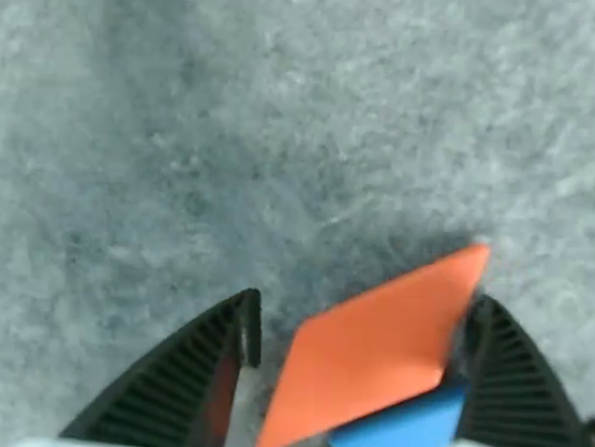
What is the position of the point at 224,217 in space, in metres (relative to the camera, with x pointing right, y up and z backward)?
(-0.019, 0.002, -0.128)

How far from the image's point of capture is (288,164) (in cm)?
12.3

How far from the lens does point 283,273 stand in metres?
0.126

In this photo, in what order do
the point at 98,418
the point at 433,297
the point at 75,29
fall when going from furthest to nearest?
the point at 75,29, the point at 433,297, the point at 98,418

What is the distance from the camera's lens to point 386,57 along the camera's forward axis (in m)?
0.117

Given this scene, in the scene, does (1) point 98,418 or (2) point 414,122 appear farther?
(2) point 414,122

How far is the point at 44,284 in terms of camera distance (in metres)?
0.140

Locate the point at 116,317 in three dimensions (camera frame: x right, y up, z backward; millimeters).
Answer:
(-51, -26, -136)

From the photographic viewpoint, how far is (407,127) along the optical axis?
117 millimetres

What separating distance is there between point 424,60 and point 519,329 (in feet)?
0.211

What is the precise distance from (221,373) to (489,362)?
5.3 centimetres

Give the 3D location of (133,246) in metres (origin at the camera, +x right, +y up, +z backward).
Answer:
(-0.045, -0.006, -0.133)

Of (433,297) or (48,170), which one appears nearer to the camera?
(433,297)

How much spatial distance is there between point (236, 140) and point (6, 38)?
7.5 cm

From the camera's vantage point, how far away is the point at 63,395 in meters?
0.141

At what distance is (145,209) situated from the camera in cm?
13.2

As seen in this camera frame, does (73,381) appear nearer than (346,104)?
No

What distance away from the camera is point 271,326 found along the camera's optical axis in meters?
0.128

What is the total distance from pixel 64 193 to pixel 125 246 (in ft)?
0.077

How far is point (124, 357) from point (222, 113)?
73 millimetres

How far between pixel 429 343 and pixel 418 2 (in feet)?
0.263

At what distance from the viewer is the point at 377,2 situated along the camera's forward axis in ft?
0.382

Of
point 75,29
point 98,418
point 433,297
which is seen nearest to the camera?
point 98,418
